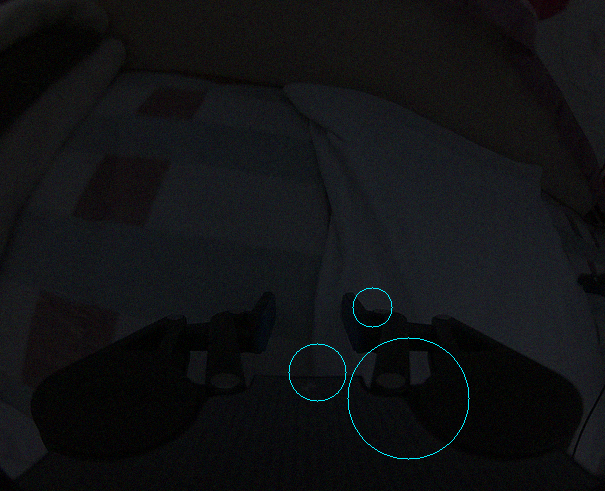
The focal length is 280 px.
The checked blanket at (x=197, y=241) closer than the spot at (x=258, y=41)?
yes
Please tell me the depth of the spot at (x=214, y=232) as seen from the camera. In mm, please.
approximately 197 mm
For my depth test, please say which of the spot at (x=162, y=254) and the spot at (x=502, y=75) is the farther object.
the spot at (x=502, y=75)
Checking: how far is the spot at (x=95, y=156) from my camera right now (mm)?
approximately 201 mm
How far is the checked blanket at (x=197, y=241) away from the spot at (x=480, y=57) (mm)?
approximately 401 mm
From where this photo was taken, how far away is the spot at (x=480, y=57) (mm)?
approximately 262 mm
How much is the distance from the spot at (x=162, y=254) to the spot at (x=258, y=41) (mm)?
approximately 285 mm
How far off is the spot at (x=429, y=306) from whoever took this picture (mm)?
approximately 194 mm
